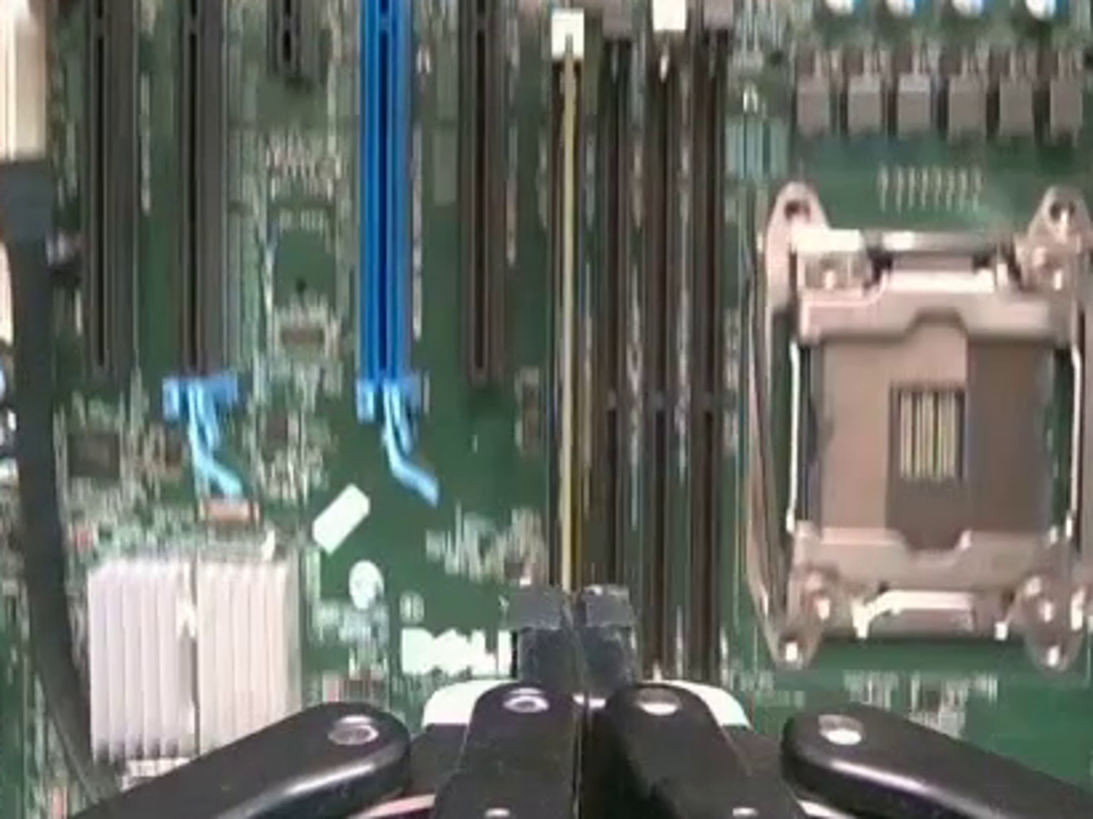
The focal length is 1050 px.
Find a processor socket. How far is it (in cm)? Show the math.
Location: (937, 398)
Edge pixels: (936, 234), (940, 634)
Size in the image = √((940 − 936)² + (634 − 234)²) = 400 px
True size ≈ 8.5 cm
Distance from the camera = focal length × true size ÷ size in the image = 1050 × 8.5 ÷ 400 = 22.3 cm
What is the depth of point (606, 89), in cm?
22.3
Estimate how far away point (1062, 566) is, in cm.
22.0
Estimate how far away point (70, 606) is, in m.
0.23
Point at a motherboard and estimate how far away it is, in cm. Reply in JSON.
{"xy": [646, 169], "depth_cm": 22.2}
